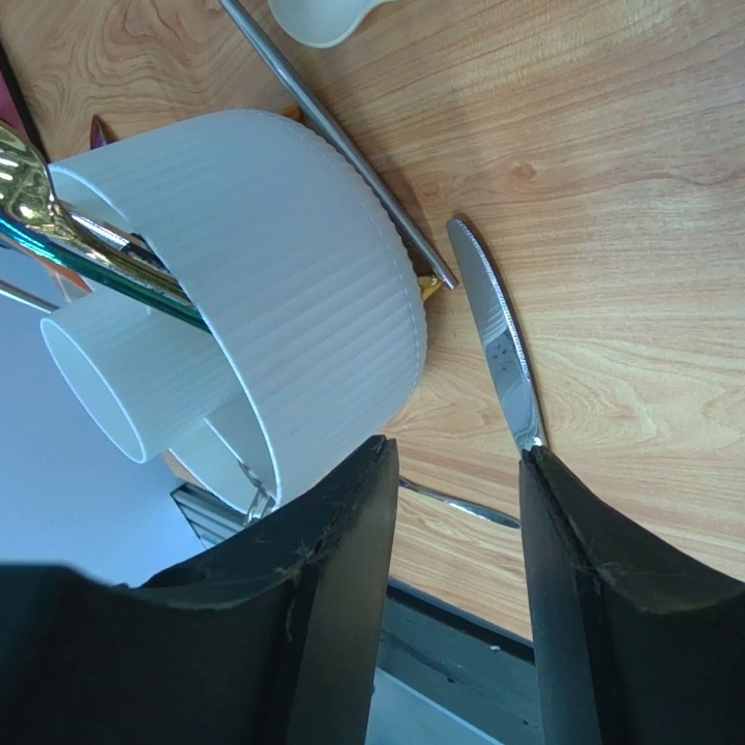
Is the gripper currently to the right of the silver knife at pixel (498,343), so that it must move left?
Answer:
no
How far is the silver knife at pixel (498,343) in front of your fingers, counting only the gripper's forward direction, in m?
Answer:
0.091
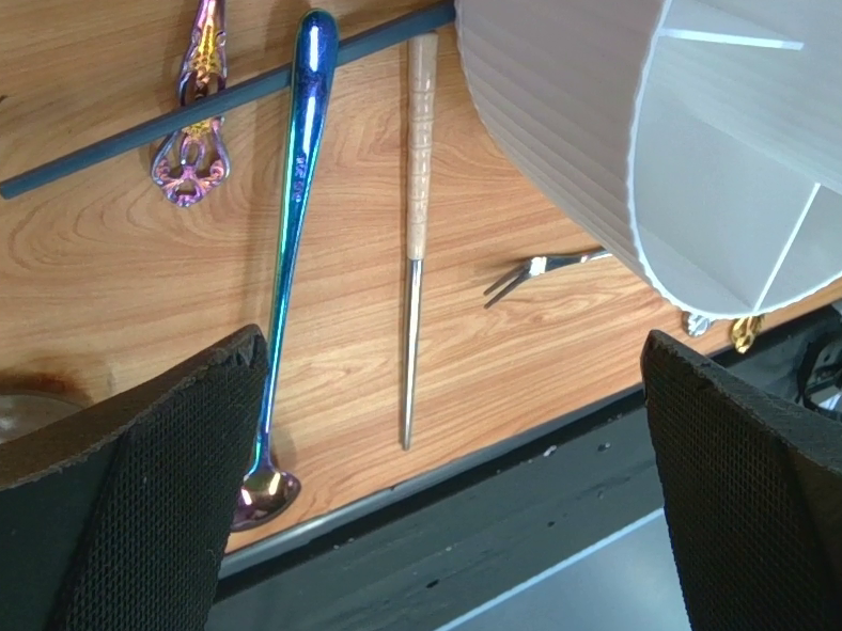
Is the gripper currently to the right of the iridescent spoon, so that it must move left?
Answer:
yes
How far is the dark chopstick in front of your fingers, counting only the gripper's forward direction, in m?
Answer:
0.045
